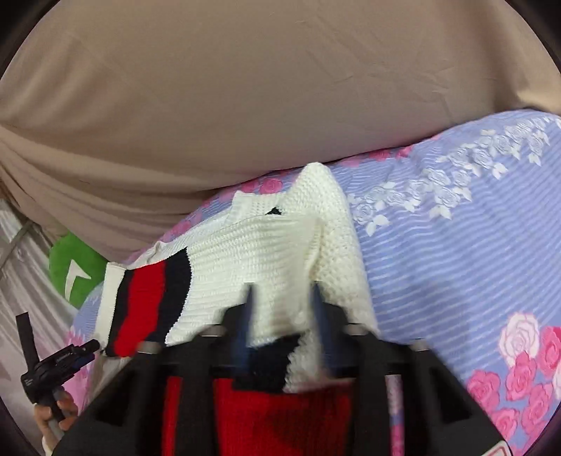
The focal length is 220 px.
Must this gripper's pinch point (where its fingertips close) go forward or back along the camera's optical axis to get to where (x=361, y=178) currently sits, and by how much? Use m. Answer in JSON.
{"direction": "forward", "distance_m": 0.087}

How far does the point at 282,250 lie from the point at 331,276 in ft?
0.141

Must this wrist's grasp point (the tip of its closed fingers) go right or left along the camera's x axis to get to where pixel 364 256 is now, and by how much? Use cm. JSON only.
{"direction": "right", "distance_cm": 6.2}

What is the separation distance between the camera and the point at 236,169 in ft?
0.895

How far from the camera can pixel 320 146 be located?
0.236 metres

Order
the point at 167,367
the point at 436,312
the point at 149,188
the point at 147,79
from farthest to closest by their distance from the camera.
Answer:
the point at 149,188 > the point at 147,79 > the point at 436,312 > the point at 167,367

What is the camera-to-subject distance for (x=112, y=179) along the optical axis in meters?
0.268

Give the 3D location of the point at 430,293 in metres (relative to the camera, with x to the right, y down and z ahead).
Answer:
(0.096, 0.037, 0.114)

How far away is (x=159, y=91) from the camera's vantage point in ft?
0.543

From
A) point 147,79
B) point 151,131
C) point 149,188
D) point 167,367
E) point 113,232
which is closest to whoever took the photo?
point 167,367

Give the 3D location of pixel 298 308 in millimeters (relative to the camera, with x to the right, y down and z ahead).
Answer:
(10, 45, 133)

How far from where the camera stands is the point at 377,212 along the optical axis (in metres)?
0.172

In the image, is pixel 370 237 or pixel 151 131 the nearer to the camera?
pixel 370 237

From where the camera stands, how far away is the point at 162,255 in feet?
0.953

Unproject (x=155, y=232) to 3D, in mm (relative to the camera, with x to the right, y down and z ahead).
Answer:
(-295, -9, 442)

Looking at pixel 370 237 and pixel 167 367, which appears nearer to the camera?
pixel 167 367

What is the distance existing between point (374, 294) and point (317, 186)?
9.5 cm

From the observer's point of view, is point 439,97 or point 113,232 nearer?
point 439,97

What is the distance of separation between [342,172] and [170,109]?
0.212 m

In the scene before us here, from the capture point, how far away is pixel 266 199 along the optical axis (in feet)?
0.817

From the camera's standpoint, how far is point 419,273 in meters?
0.125

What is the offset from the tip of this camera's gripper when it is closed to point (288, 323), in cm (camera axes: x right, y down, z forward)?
(0.2, 1.9, 0.2)

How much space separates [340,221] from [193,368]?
0.129 metres

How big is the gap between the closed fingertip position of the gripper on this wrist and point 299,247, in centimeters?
3.9

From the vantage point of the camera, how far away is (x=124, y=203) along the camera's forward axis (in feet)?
1.178
